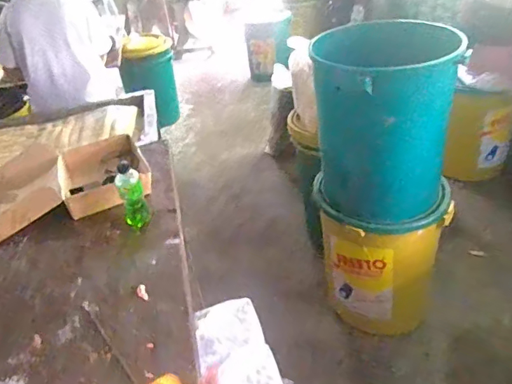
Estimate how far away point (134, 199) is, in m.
1.091
